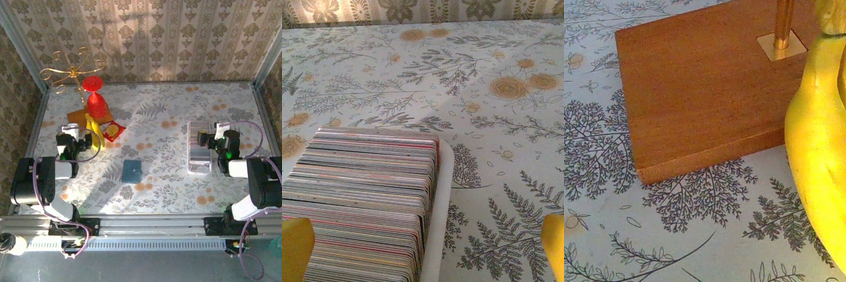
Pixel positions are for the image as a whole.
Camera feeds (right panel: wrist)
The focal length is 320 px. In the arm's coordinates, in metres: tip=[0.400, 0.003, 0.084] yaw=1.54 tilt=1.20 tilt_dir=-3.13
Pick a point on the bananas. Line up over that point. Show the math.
Bananas: at (829, 147)
Where the gripper would land: (721, 276)
Error right in the image ≈ 0.050 m
Error up in the image ≈ 0.039 m
Image right, in the arm's axes = (cos(yaw), sin(yaw)) = (cos(1.54), sin(1.54)) = (0.031, 1.000)
Image up, in the arm's axes = (-sin(yaw), cos(yaw)) = (-1.000, 0.031)
Move = error right · image right + error up · image up = 0.050 · (0.031, 1.000) + 0.039 · (-1.000, 0.031) = (-0.037, 0.051) m
New position = tip + move = (0.400, 0.003) + (-0.037, 0.051) = (0.363, 0.054) m
Length of the move = √((-0.037)² + 0.051²) = 0.063 m
Lined up before the move (within 0.02 m)? 0.063 ≥ 0.02, so no
